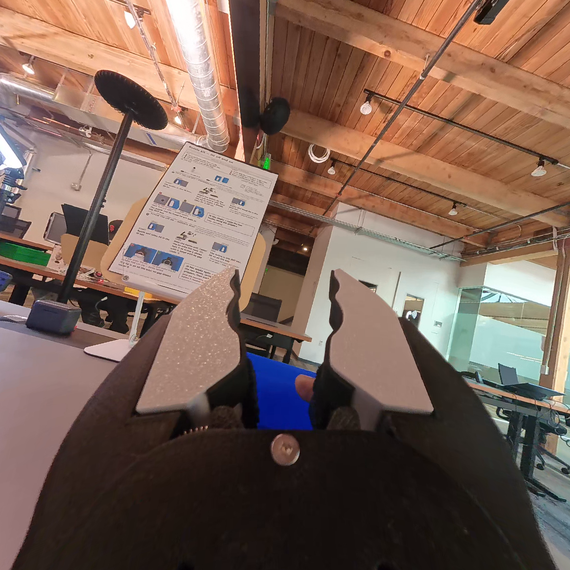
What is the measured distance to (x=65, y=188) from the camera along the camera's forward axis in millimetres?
4518

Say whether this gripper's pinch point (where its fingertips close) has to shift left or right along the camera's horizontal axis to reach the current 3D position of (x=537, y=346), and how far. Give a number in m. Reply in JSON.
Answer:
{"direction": "right", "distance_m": 4.846}

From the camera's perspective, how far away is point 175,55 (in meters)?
2.85

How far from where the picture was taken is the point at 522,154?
2869 mm

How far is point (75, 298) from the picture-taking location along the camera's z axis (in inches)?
68.45

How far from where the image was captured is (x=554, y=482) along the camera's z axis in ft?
7.68

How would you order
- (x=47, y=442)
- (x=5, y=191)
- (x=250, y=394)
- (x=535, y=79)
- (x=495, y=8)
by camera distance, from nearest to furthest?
(x=47, y=442), (x=250, y=394), (x=5, y=191), (x=495, y=8), (x=535, y=79)

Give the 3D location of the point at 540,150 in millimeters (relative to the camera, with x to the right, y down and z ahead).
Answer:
(2949, -1551, 2761)

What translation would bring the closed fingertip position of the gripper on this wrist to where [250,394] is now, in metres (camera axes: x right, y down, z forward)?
(-0.051, 0.174, 0.217)

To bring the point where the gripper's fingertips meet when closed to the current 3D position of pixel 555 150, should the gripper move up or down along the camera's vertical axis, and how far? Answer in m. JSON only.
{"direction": "up", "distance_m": 1.514}

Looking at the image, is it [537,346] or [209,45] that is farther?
[537,346]

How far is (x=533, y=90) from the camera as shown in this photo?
207.8cm

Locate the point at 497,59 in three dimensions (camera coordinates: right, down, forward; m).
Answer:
(1.834, -1.949, 2.065)

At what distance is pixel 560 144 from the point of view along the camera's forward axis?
2622 mm

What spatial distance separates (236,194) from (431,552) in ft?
2.32

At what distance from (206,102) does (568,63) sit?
3130 mm

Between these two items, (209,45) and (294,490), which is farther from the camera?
(209,45)

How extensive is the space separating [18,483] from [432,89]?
356.8 cm

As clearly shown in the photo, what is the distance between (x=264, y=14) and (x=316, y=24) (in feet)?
1.39

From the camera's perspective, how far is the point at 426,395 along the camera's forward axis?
0.07 meters

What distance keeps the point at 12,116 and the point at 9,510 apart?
652.1cm

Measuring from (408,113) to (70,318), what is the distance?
11.820ft

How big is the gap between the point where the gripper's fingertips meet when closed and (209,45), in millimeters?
2655

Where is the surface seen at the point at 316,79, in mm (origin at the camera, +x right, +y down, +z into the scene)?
(352, -2311, 2688)

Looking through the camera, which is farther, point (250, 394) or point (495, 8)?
point (495, 8)

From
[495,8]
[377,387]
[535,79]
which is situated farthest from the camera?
[535,79]

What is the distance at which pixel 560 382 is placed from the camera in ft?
10.52
